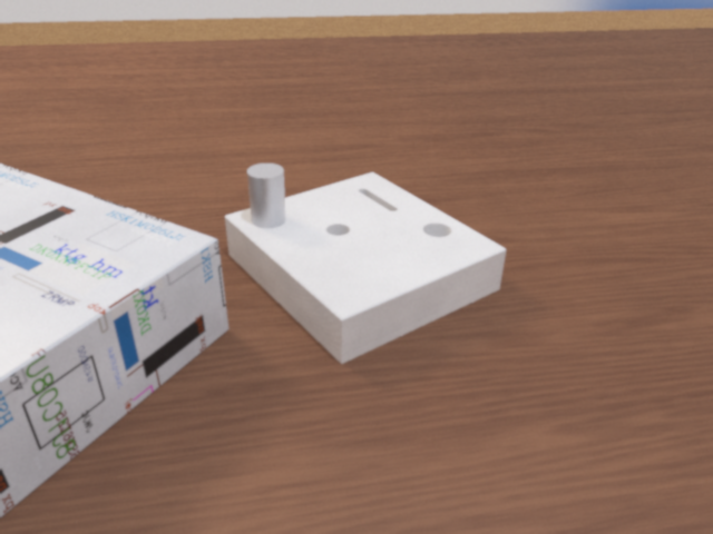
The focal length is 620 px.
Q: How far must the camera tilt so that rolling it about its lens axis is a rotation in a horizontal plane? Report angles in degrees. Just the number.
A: 57
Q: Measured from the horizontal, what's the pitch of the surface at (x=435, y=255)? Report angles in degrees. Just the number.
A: 0
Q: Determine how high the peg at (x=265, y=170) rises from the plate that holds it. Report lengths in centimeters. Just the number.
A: 2.5
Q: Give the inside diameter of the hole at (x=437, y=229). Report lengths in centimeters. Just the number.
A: 1.4
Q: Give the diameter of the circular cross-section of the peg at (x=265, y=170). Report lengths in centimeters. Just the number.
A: 1.6
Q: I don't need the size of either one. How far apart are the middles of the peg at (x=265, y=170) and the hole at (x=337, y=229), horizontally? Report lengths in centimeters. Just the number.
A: 3.3
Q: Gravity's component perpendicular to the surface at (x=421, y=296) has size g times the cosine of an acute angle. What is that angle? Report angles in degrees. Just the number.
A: 90
